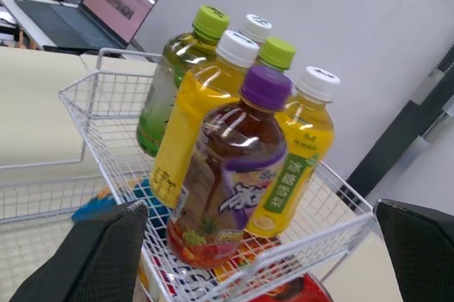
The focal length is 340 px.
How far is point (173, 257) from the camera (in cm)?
28.4
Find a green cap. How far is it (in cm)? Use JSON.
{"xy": [277, 52], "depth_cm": 28.1}
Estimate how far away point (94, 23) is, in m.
1.17
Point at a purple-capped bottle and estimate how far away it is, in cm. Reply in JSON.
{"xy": [239, 153], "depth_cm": 22.0}
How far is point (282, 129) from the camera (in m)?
0.26
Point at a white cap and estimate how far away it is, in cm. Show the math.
Location: (235, 48)
Opposite edges: (219, 39), (255, 58)
Size in the image = √((255 - 219)² + (58 - 39)²) = 41 px
Real size ≈ 3.0 cm
Distance = focal length · real size / size in the image = 340 · 3.0 / 41 = 24.9 cm
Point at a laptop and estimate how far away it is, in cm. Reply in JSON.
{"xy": [117, 4], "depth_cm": 113.3}
